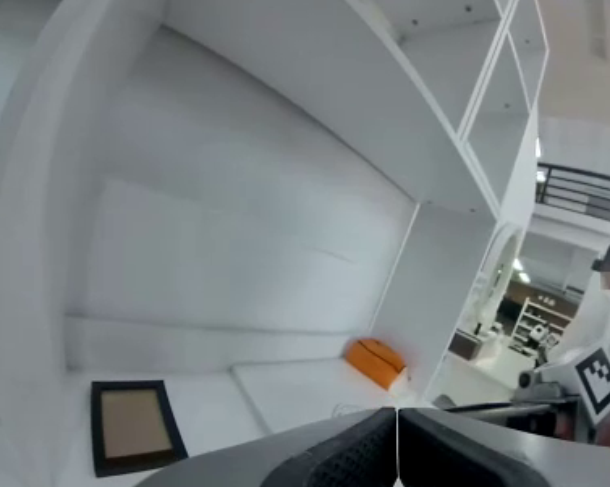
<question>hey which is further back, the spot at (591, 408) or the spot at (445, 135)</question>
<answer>Checking the spot at (591, 408) against the spot at (445, 135), the farther from the camera turns out to be the spot at (445, 135).</answer>
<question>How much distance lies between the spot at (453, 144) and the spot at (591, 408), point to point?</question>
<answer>The distance separating the spot at (453, 144) and the spot at (591, 408) is roughly 0.365 m.</answer>
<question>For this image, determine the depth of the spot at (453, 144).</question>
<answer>The spot at (453, 144) appears at a camera distance of 0.308 m.</answer>
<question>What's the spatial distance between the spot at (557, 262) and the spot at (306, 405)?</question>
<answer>From the spot at (557, 262) to the spot at (306, 405) it is 4.244 m.</answer>
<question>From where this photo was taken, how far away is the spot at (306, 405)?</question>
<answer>The depth of the spot at (306, 405) is 0.387 m.</answer>
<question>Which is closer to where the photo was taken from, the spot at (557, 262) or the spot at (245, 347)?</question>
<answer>Comparing how far the spot at (557, 262) and the spot at (245, 347) are from the camera, the nearer is the spot at (245, 347).</answer>
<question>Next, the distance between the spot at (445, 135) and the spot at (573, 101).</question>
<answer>The straight-line distance between the spot at (445, 135) and the spot at (573, 101) is 5.087 m.</answer>
